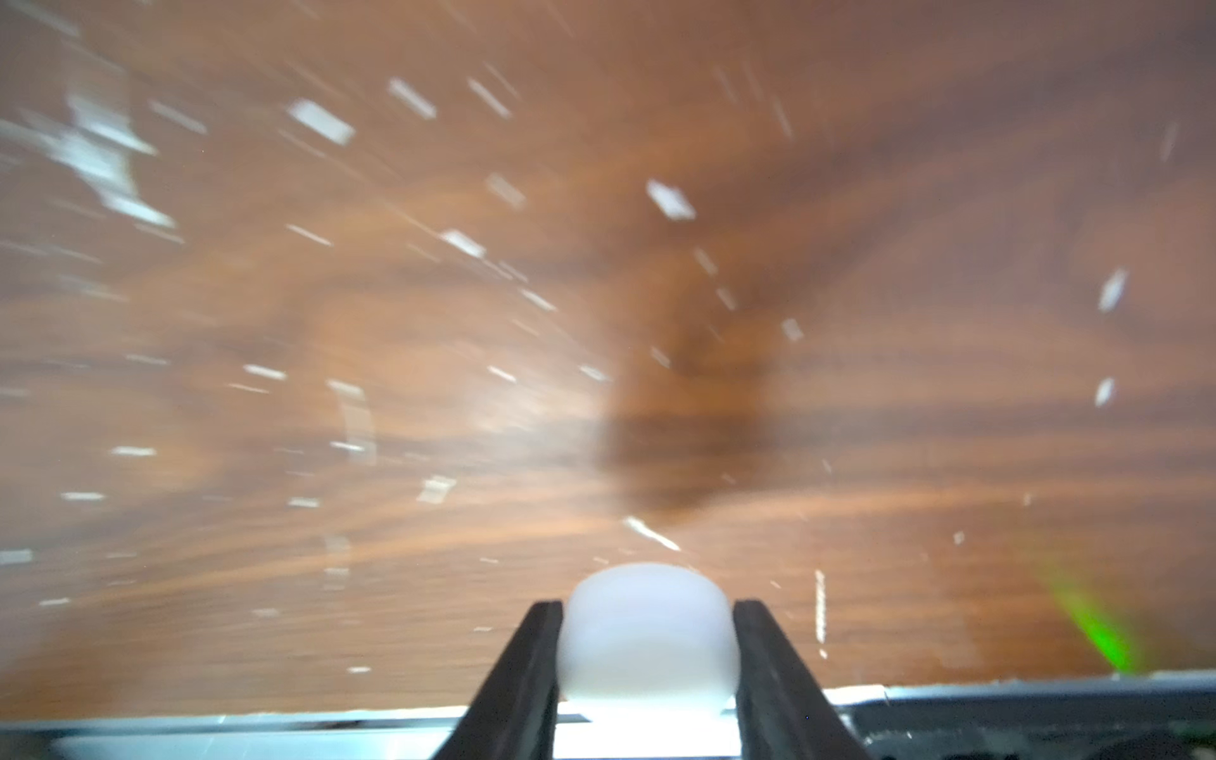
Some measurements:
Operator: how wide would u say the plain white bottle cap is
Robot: 3 cm
